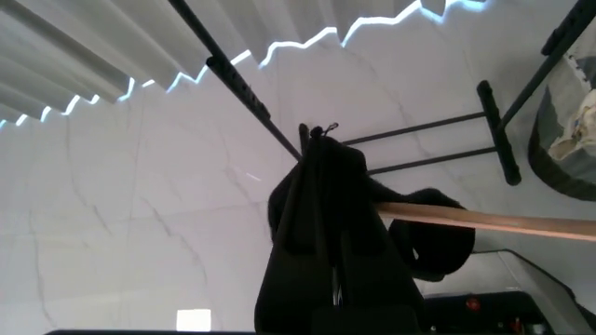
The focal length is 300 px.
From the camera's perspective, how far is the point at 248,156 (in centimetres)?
135.5

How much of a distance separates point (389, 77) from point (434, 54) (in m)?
0.202

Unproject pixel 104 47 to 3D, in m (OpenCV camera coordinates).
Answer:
(-0.859, -0.547, 1.331)

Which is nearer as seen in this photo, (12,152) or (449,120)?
(449,120)

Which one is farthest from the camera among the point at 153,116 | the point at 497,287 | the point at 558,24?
the point at 153,116

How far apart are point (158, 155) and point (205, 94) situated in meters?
0.386

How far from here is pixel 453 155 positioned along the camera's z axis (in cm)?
110.8

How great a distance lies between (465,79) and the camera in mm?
1178

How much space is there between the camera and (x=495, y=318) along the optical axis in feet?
2.413

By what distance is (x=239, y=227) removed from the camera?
4.160ft

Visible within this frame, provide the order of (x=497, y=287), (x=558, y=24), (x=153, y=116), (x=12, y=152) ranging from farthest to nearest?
(x=12, y=152), (x=153, y=116), (x=558, y=24), (x=497, y=287)

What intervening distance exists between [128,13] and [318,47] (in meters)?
0.798

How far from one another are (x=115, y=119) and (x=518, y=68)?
1.913 meters

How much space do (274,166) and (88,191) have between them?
102.2cm

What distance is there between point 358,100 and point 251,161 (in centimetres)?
53.3

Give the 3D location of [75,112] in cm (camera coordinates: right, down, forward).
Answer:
(-129.8, -34.0, 174.8)

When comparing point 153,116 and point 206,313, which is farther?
point 153,116

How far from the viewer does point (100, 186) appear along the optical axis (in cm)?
154.1

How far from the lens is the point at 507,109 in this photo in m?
1.102

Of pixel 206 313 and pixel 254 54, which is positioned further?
pixel 254 54

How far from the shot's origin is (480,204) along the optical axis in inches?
41.02

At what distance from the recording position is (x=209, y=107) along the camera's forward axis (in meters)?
1.492

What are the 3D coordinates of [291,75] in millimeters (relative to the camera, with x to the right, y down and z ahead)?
(-22, -440, 1406)
